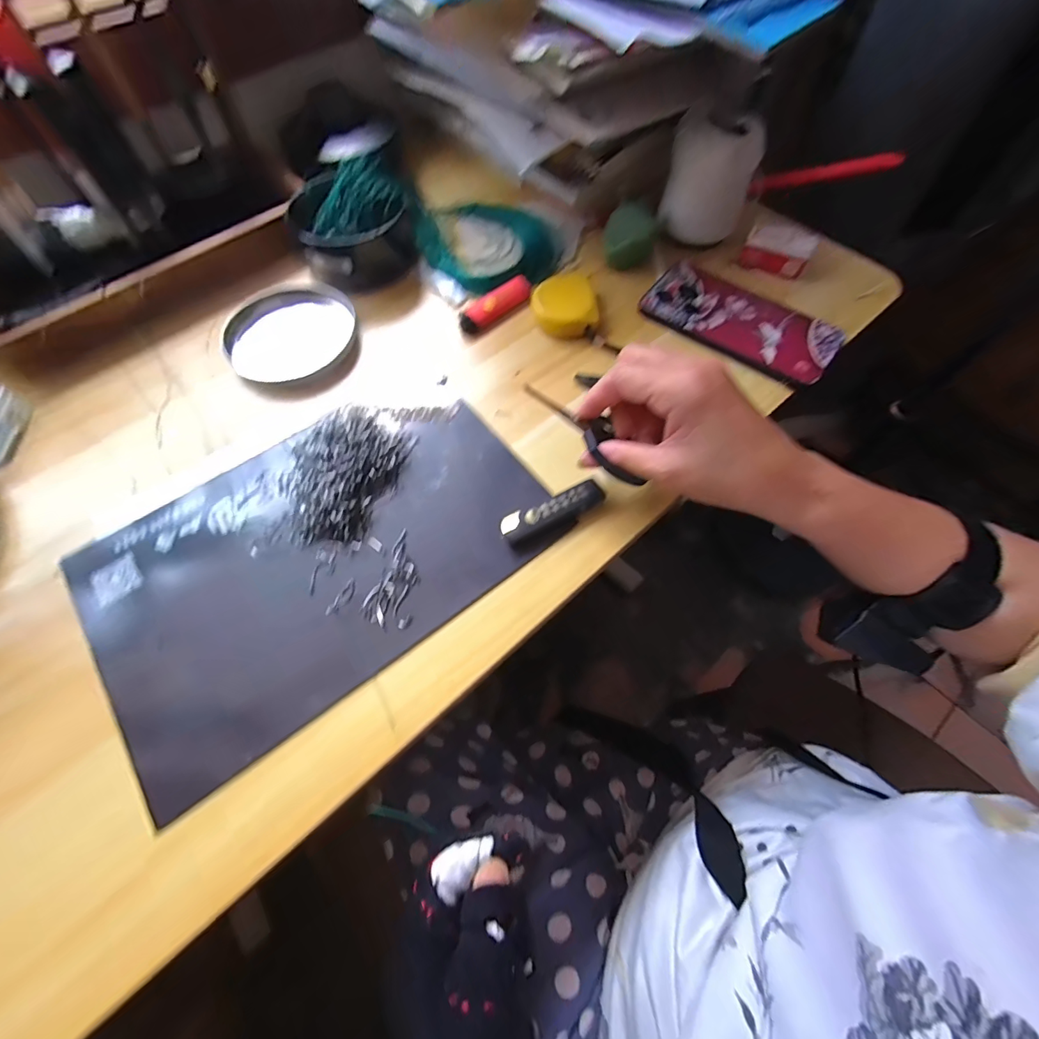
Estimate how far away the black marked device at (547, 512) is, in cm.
33.4
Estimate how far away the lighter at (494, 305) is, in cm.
42.8
